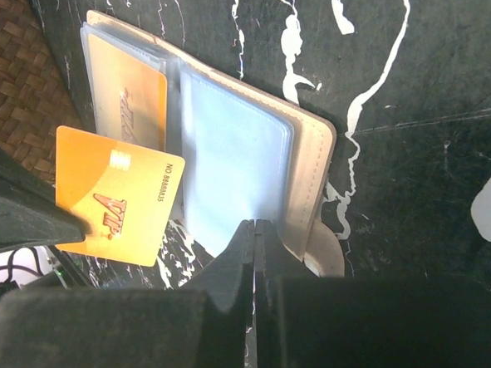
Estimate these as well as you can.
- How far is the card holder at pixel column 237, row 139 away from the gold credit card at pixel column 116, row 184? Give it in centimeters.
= 6.8
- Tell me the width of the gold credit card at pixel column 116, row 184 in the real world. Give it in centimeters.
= 5.4
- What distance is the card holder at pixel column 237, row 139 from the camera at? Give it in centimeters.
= 14.3
